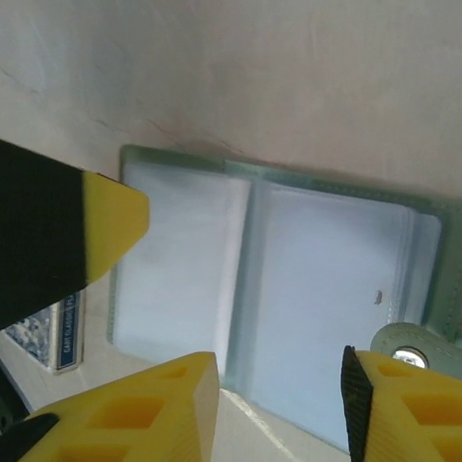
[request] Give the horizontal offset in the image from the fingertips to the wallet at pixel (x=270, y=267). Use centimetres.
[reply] left 0.4
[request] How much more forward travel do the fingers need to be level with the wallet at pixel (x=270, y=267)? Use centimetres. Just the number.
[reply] 6.4
